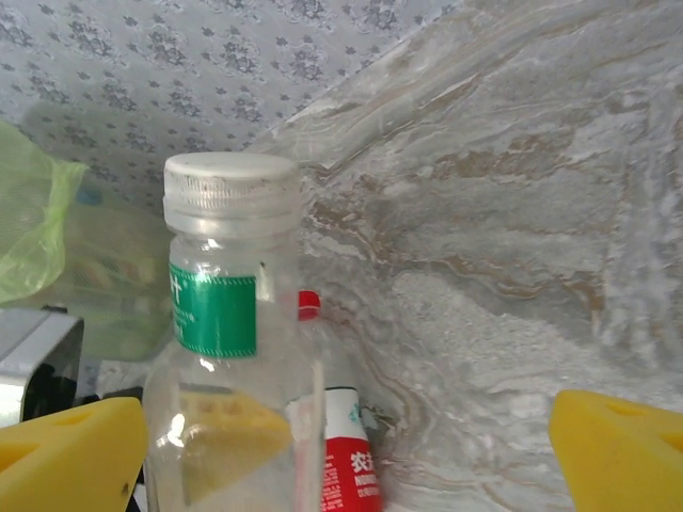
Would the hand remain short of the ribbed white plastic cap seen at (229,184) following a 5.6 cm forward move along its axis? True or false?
false
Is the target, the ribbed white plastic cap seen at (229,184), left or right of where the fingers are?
Easy: left.
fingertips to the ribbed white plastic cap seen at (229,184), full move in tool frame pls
Move 3.1 cm to the left, 4.2 cm up and 3.9 cm forward.
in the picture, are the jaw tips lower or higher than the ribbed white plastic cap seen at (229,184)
In the picture, the jaw tips appear lower than the ribbed white plastic cap seen at (229,184).
